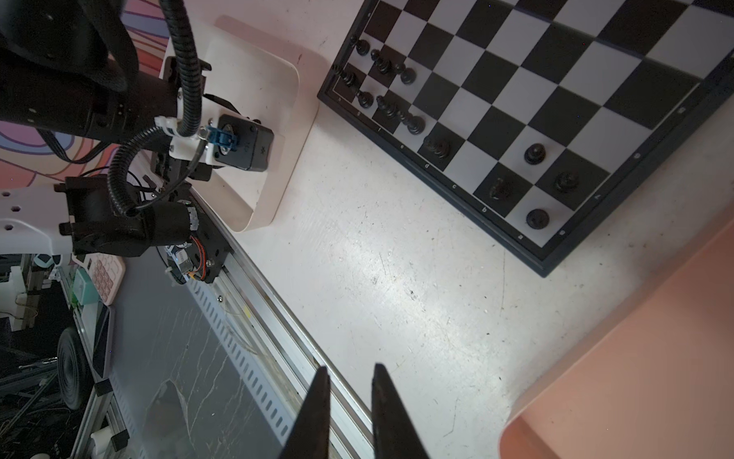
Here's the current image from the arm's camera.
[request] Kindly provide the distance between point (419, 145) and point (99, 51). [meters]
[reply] About 0.221 metres.
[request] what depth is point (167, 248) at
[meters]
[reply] About 0.462 metres.
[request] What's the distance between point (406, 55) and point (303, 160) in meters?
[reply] About 0.151 metres.
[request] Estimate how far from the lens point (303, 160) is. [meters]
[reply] About 0.317 metres.
